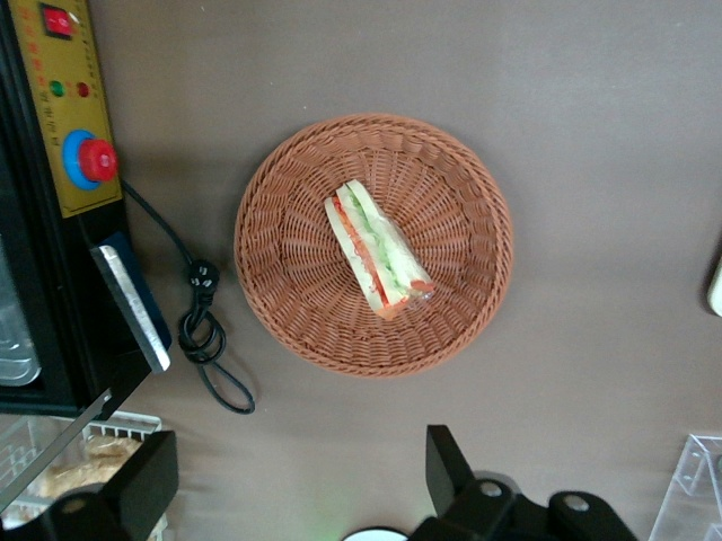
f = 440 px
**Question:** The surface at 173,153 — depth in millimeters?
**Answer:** 489 millimeters

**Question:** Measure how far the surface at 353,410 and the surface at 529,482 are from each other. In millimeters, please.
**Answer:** 278 millimeters

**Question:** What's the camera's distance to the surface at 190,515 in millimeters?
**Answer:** 700 millimeters

